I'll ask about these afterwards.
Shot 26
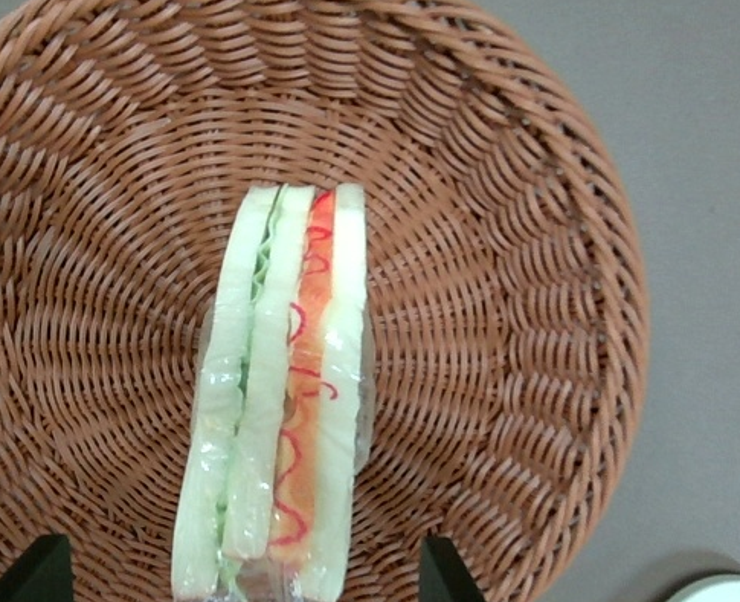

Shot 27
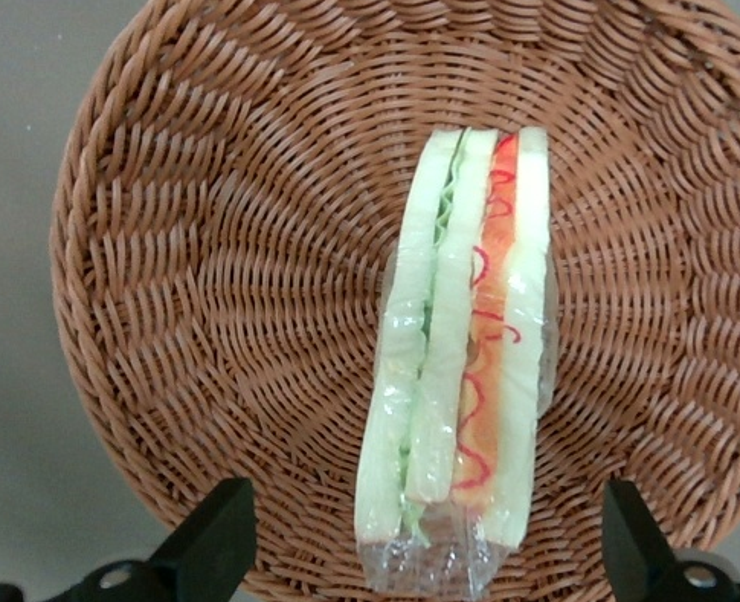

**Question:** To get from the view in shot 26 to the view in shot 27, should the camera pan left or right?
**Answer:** left

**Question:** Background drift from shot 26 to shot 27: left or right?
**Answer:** right

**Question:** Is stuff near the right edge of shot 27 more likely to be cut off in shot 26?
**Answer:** no

